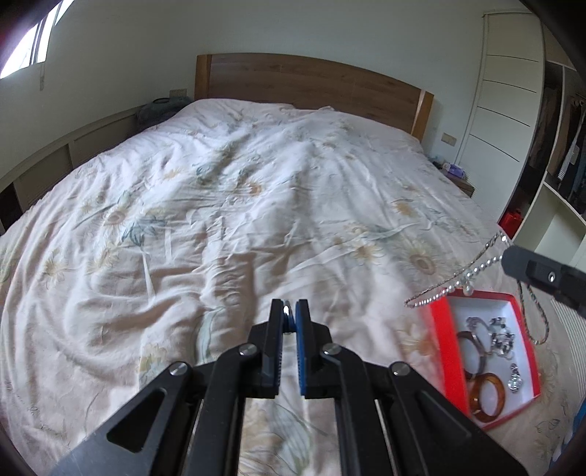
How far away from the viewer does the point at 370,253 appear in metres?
0.333

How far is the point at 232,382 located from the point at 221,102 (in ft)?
4.750

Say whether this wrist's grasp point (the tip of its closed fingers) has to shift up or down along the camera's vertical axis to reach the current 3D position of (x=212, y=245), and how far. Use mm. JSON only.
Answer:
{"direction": "up", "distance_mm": 37}

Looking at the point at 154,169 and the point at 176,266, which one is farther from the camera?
the point at 154,169

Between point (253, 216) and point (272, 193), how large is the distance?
9.0 cm

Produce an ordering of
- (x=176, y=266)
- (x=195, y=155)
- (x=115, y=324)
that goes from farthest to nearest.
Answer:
(x=195, y=155)
(x=176, y=266)
(x=115, y=324)

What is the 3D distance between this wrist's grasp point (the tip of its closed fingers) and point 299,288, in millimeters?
144

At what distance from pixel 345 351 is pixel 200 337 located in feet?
0.564

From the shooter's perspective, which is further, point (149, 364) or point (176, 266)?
point (176, 266)

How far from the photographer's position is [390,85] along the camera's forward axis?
1.245 metres

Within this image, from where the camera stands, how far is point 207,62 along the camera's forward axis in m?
1.186

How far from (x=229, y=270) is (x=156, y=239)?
0.405ft

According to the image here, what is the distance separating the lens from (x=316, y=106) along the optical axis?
141.6 centimetres

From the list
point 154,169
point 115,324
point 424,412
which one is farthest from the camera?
point 154,169

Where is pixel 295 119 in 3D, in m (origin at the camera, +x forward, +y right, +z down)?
(1.060, 0.026, -0.675)

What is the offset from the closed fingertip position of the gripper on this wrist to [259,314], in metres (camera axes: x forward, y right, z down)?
(0.112, -0.034, 0.041)

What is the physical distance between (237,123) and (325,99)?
2.673 feet

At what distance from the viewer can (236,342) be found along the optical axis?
0.682ft

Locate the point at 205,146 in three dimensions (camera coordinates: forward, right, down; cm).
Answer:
(63.3, -27.1, -32.1)

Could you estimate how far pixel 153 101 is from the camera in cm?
125.7

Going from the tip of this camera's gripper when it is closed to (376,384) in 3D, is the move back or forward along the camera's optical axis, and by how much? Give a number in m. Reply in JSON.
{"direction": "back", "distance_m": 0.069}

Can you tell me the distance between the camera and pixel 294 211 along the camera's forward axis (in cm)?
37.4

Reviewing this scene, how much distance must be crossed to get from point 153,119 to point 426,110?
2.092m

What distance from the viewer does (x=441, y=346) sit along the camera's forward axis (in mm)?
217

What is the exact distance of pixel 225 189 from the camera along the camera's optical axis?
0.432 m

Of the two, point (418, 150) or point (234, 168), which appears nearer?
point (234, 168)

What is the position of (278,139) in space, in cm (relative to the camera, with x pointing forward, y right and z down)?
(75.9, -4.4, -39.2)
